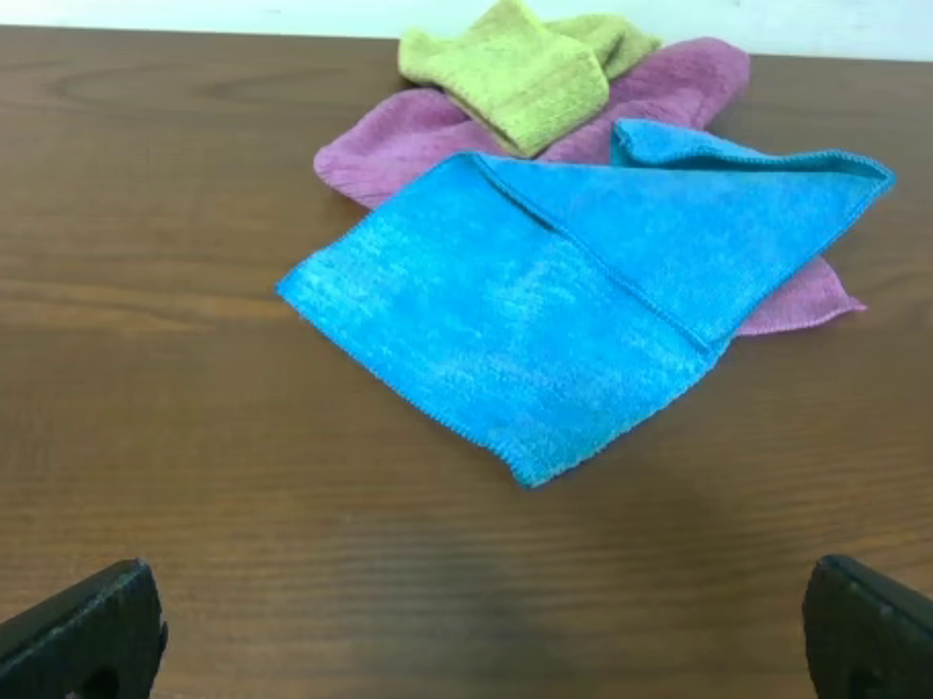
(1) Gripper needs to go left or right to reach the purple cloth seen at 675,91? Answer in a sentence.
Solution: From the hand's current position, the purple cloth seen at 675,91 is to the right.
(2) How far does the camera sit from the green cloth seen at 525,70? Answer in a sentence.
Solution: The green cloth seen at 525,70 lies at roughly 40.8 centimeters from the camera.
(3) To get my fingers lined up with the green cloth seen at 525,70, which way and how far do I move sideways? Answer in a sentence.
Solution: The lateral move that lines the hand up with the green cloth seen at 525,70 is 3.1 centimeters to the right.
(4) how far is the green cloth seen at 525,70 off the gripper line vertically in the hand cam
Answer in a sentence.
Solution: In the gripper frame, the vertical correction needed to align with the green cloth seen at 525,70 is 6.7 centimeters up.
(5) How far does the hand need to go straight ahead to be even with the purple cloth seen at 675,91? Answer in a sentence.
Solution: The axial distance from the jaws to the purple cloth seen at 675,91 is 40.2 centimeters.
(6) To line the tool tip up with the purple cloth seen at 675,91, do you move up or down in the image? Answer in a sentence.
Solution: Pointing the TCP at the purple cloth seen at 675,91 means moving it in the image up.
